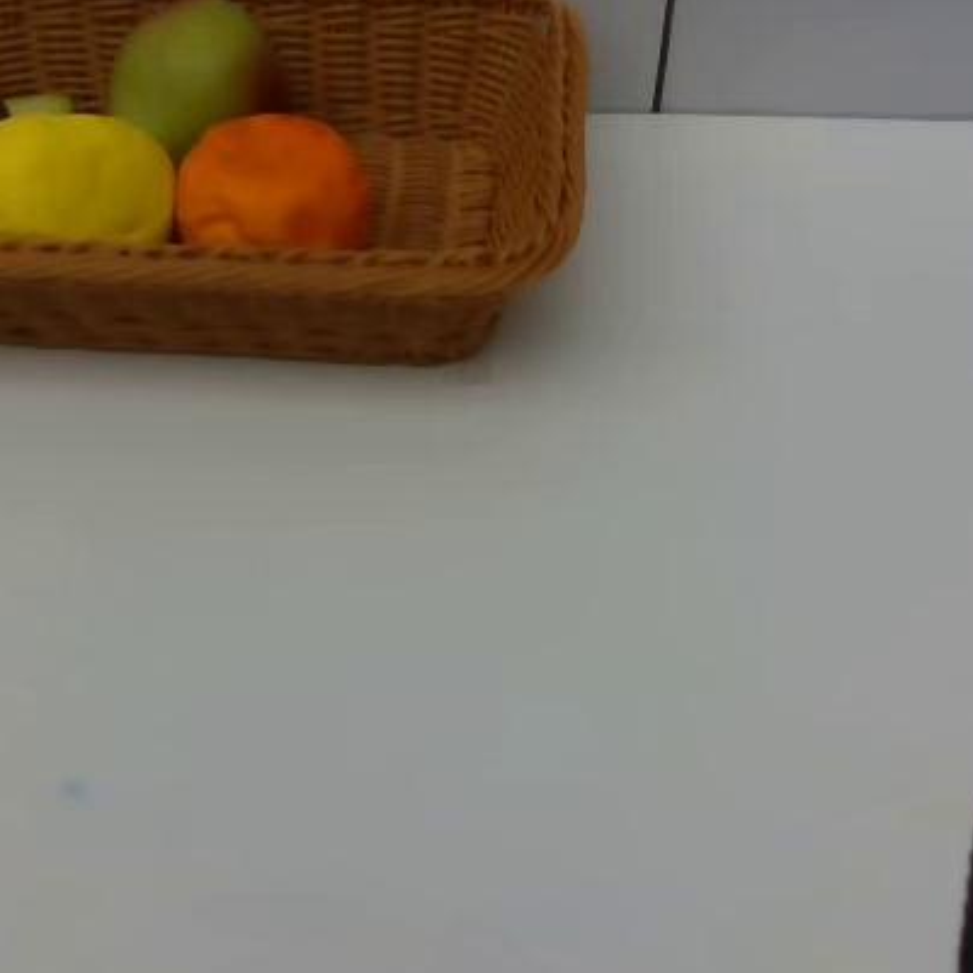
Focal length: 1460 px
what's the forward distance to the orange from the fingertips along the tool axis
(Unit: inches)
17.3 inches
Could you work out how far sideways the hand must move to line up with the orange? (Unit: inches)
left by 1.2 inches
